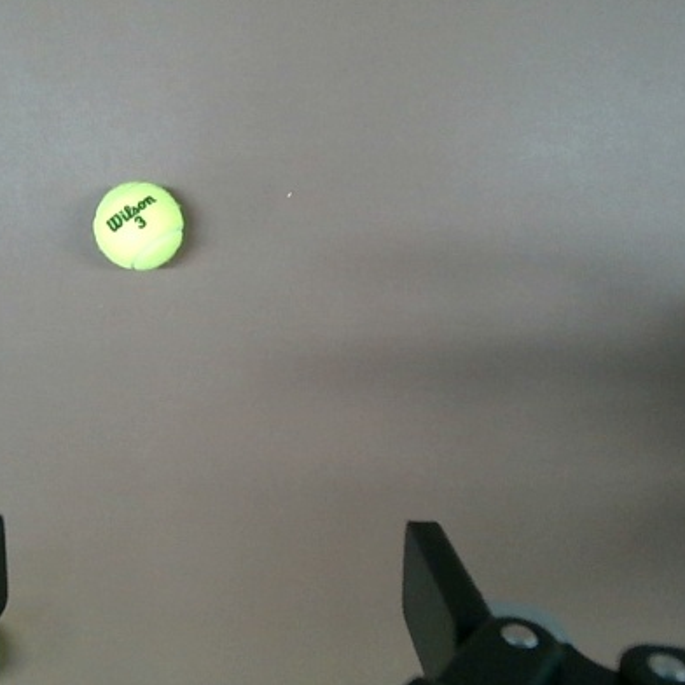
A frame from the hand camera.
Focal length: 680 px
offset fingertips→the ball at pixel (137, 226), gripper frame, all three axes 7.2 centimeters to the left / 8.9 centimeters up / 34.5 centimeters forward.
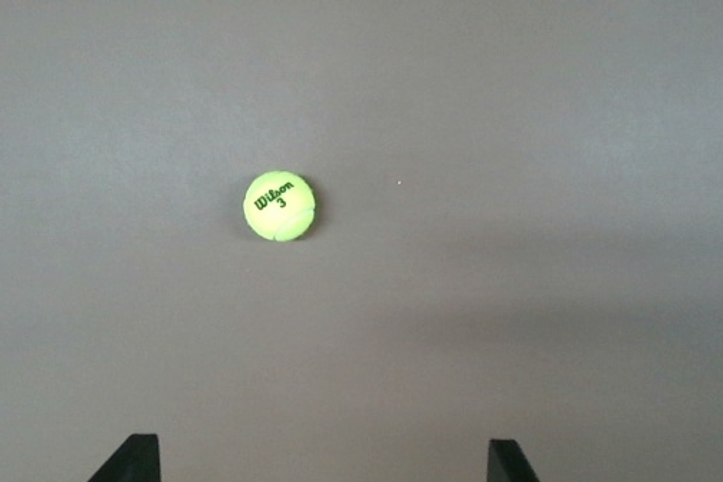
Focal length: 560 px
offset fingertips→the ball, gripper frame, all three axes 6.6 centimeters to the left / 8.0 centimeters up / 36.3 centimeters forward.
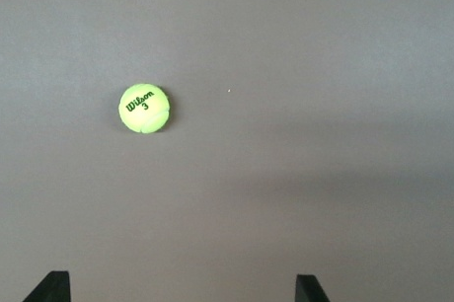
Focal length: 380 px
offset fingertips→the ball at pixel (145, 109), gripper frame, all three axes 7.1 centimeters to the left / 8.8 centimeters up / 34.7 centimeters forward.
